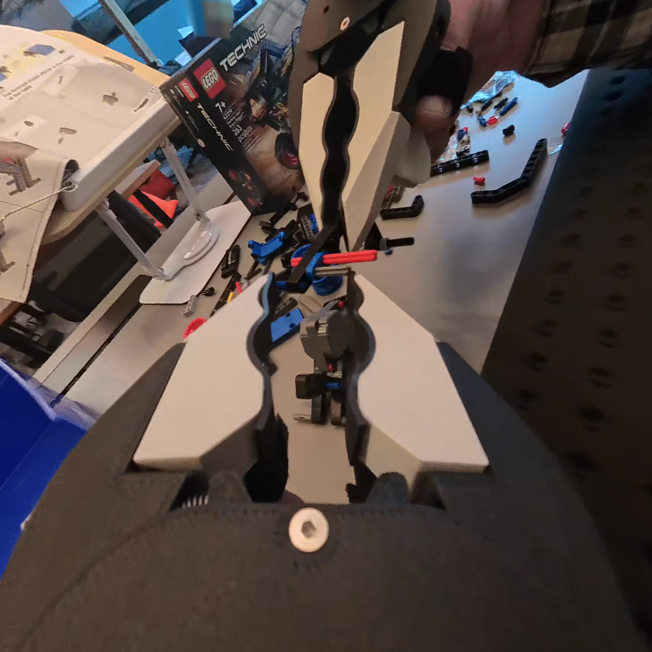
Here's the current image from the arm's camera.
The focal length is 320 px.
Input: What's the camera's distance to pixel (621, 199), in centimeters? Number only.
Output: 19.5
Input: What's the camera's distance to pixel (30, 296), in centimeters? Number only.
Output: 118.4
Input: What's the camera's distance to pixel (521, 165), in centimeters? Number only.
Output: 27.7
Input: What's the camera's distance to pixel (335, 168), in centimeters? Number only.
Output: 16.4
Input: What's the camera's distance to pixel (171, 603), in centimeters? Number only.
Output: 4.3
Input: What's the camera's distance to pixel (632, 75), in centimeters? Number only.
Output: 24.9
